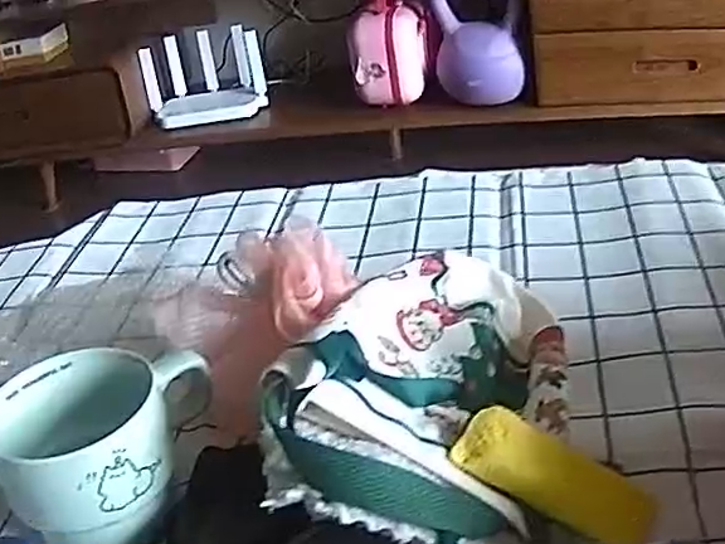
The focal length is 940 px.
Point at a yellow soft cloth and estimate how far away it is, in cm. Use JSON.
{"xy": [500, 451], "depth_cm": 39.7}
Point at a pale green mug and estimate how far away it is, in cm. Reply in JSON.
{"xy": [102, 496], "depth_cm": 39.8}
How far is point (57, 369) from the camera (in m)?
0.455
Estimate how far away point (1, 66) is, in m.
1.931
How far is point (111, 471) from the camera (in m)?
0.395
